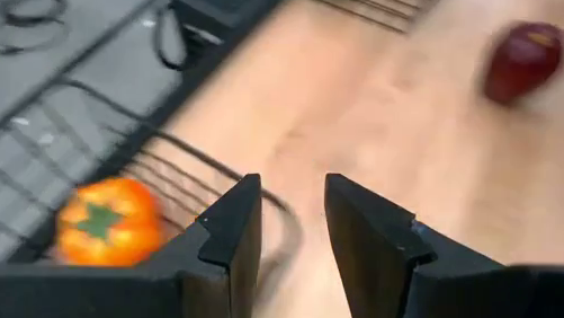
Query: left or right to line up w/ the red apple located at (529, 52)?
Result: Going by the photo, right.
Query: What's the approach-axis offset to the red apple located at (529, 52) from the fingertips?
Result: About 0.257 m, forward only.
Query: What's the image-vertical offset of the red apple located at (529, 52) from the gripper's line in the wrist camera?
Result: Moving 0.010 m up aligns it.
